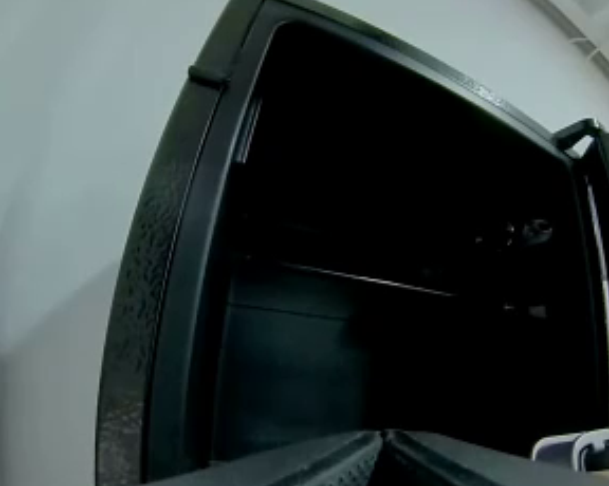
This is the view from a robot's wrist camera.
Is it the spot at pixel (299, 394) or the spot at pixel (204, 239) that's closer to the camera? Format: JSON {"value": "spot at pixel (204, 239)"}
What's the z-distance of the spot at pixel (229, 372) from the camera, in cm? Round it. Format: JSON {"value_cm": 39}
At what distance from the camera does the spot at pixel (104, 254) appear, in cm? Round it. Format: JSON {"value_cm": 48}
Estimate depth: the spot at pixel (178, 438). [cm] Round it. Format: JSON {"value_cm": 12}
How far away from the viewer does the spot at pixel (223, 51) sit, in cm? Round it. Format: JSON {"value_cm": 18}
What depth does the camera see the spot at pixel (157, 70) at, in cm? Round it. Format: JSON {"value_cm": 56}
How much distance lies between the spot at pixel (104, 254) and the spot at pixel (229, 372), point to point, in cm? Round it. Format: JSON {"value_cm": 27}
